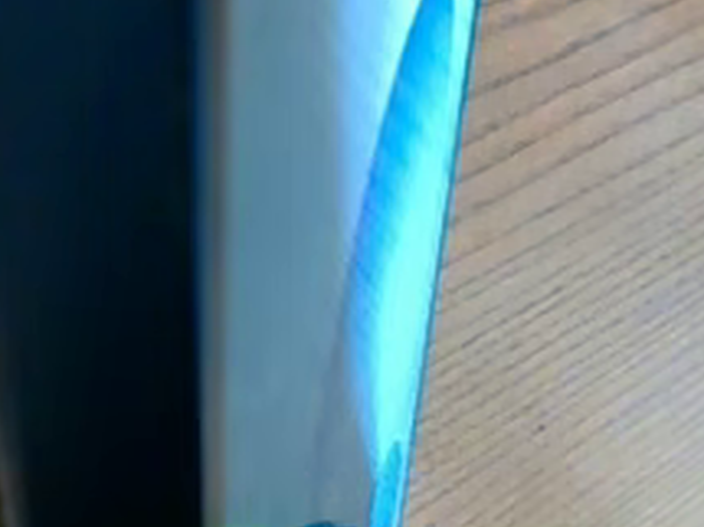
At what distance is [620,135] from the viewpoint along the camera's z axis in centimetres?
13.9

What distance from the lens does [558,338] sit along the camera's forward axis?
157 millimetres

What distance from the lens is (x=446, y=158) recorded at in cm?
11.4

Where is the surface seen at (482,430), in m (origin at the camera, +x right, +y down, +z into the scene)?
(0.018, 0.024, 0.156)

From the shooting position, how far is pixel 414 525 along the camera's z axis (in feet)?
0.518

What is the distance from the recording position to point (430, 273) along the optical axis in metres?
0.121

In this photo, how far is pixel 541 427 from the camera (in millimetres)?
168

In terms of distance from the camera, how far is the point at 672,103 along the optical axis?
0.470 ft

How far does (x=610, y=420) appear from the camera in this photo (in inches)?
7.18

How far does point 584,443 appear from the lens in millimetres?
181
